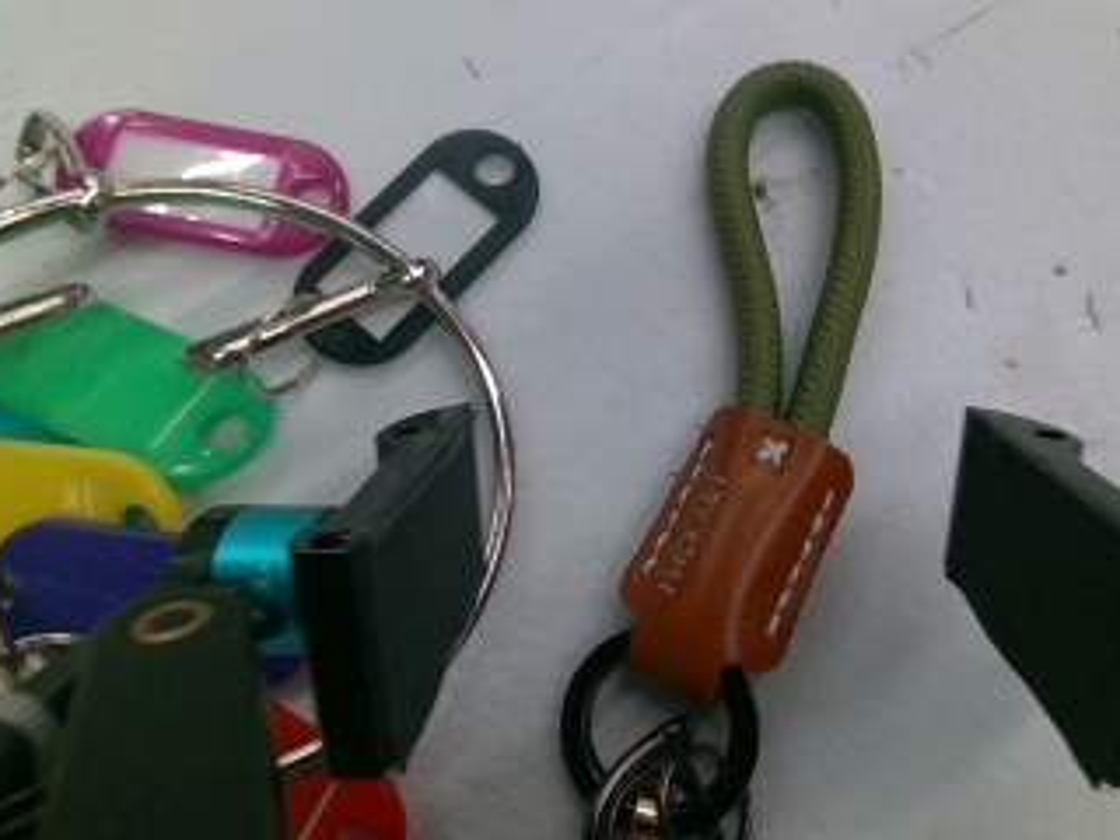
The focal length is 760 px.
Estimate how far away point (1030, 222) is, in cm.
13.0
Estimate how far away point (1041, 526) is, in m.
0.077
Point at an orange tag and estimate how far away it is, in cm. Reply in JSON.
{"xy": [719, 575], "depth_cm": 10.2}
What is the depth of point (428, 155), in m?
0.130
